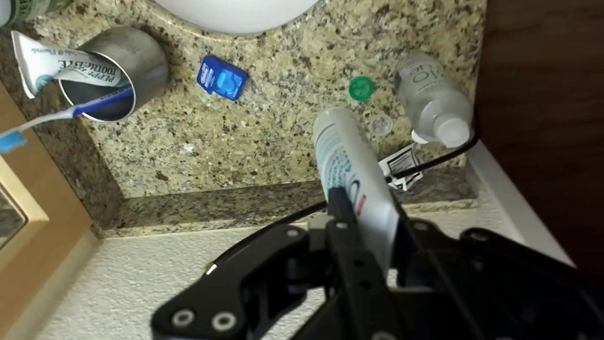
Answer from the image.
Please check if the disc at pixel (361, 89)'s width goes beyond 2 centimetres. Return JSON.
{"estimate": true}

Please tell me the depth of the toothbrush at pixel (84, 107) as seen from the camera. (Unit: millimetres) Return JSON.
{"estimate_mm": 376}

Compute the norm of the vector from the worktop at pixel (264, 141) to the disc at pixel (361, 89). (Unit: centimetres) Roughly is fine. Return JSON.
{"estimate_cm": 16}

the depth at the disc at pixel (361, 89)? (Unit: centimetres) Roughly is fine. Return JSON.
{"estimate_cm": 45}

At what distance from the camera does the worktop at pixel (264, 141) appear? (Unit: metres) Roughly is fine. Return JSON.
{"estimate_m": 0.52}

